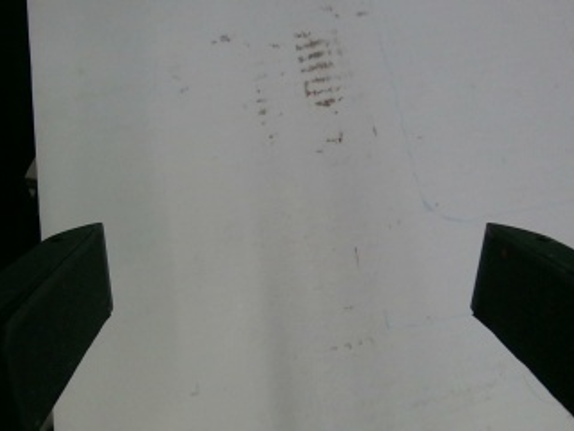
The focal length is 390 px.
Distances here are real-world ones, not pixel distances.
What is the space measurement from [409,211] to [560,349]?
0.834 feet

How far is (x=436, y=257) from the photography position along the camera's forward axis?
1.051 ft

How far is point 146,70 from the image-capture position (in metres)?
0.318

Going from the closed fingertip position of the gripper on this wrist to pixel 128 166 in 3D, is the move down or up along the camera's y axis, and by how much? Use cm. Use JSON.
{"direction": "up", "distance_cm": 4.6}

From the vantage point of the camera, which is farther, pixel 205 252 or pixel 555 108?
pixel 555 108

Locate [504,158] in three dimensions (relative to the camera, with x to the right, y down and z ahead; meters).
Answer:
(0.184, -0.048, 0.345)

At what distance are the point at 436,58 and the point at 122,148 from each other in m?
0.282

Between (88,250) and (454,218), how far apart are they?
1.003ft

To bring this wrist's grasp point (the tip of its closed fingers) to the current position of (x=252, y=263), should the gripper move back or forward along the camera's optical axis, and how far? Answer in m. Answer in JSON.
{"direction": "forward", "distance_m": 0.187}

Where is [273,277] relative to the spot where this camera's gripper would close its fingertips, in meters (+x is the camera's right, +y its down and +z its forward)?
(-0.011, 0.041, 0.187)

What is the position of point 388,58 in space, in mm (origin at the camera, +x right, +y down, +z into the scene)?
(88, -138, 349)

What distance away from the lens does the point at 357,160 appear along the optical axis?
0.327m

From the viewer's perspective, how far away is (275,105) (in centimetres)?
32.7

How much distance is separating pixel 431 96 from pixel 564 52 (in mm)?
136

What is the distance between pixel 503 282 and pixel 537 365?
1.7 cm

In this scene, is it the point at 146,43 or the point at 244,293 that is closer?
the point at 244,293

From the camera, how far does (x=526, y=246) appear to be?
84mm

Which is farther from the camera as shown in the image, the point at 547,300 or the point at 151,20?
the point at 151,20

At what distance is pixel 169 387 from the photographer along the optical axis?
275 millimetres

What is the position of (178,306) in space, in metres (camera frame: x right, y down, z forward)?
(-0.082, 0.068, 0.287)

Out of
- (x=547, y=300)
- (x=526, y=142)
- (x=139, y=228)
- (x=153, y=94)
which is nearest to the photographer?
(x=547, y=300)

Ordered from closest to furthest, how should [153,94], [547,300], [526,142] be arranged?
[547,300]
[153,94]
[526,142]

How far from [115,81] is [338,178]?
0.201 meters

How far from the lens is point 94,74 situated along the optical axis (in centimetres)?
31.1

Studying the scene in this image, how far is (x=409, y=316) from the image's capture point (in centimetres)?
30.9

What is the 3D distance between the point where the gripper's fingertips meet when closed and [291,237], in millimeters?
196

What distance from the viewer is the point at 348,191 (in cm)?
32.1
